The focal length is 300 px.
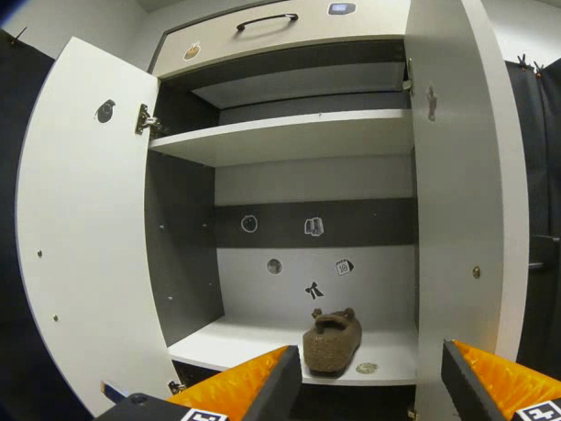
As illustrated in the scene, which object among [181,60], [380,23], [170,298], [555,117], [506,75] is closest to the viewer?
[506,75]

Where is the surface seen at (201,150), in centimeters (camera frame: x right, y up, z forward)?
(-16.5, 13.3, 57.0)

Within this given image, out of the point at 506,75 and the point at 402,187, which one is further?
the point at 402,187

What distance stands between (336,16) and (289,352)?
52.8 centimetres

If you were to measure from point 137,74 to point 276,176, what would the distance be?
1.426 feet

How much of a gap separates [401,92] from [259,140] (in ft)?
1.23

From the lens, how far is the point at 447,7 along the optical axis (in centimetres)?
14.0

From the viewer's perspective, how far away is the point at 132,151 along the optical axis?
0.46 meters

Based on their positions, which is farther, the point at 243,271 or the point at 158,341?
the point at 243,271

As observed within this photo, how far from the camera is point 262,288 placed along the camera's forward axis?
0.73 m

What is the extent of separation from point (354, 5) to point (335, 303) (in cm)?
71.9

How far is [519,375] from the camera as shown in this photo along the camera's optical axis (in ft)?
0.22

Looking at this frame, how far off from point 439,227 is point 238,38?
0.48 metres

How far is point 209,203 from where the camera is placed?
0.75m

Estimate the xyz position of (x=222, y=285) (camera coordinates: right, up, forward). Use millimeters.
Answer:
(-166, -224, 765)

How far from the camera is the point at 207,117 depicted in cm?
70.1

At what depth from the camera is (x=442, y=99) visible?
0.20m

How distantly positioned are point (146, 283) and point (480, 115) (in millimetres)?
547

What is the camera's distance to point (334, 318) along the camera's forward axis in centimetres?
49.3

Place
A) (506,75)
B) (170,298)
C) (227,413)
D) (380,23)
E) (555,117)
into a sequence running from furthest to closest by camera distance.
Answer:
(555,117)
(170,298)
(380,23)
(506,75)
(227,413)

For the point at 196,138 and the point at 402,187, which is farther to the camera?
the point at 402,187

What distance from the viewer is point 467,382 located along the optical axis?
0.08 metres

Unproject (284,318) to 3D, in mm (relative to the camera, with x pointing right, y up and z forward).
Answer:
(-2, -309, 705)
